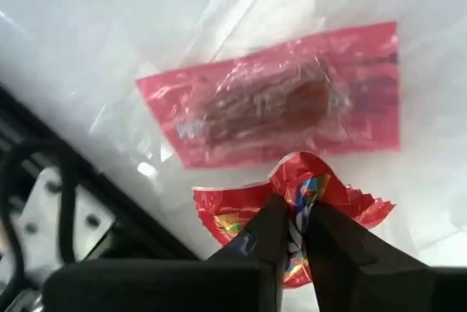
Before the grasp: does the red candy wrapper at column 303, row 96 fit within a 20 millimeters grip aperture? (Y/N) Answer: N.
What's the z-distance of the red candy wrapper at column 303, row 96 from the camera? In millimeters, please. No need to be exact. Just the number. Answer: 120
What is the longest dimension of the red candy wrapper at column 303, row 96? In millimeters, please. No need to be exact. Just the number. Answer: 117
